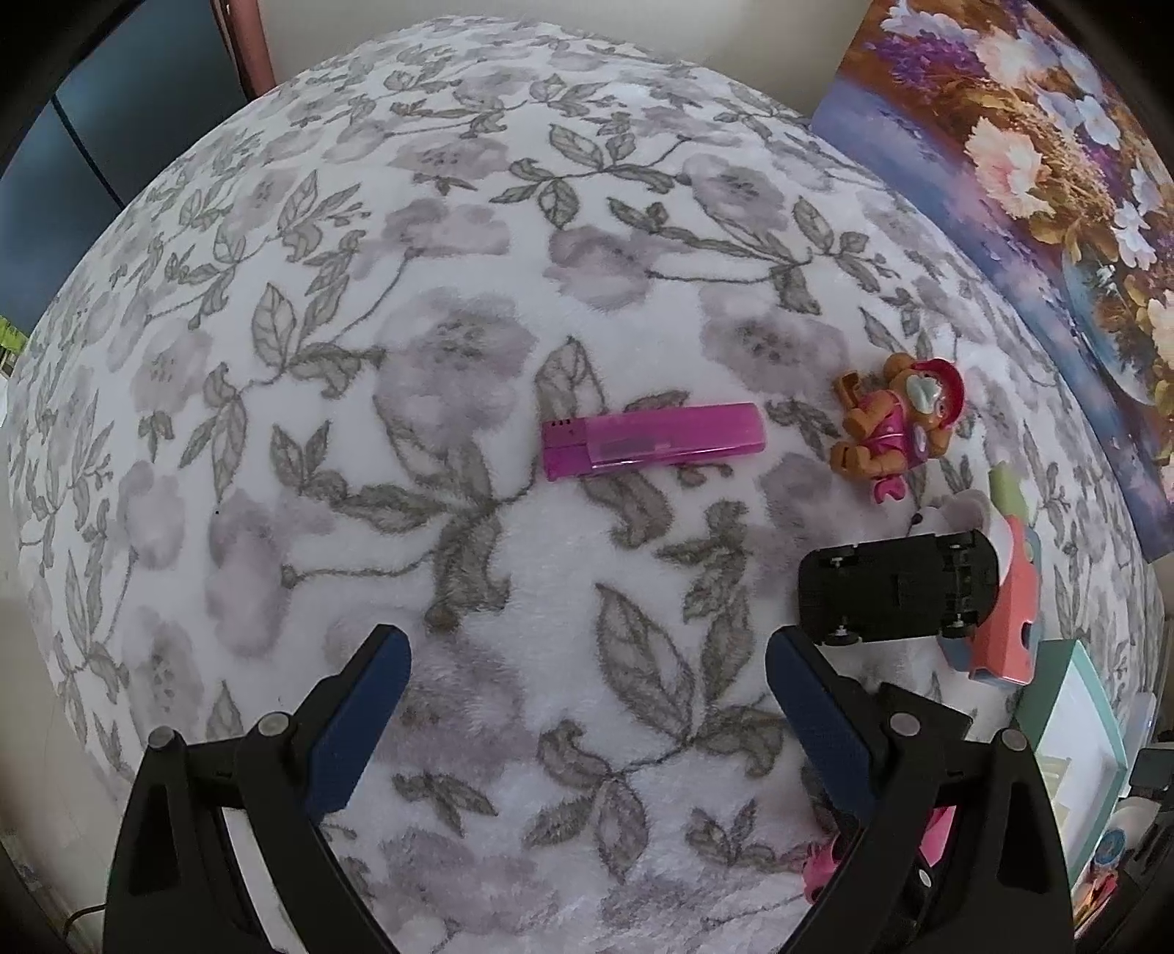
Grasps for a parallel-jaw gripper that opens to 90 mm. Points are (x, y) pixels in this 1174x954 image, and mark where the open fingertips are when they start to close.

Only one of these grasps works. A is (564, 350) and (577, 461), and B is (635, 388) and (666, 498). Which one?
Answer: B

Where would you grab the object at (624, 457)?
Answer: [[643, 388], [669, 496]]

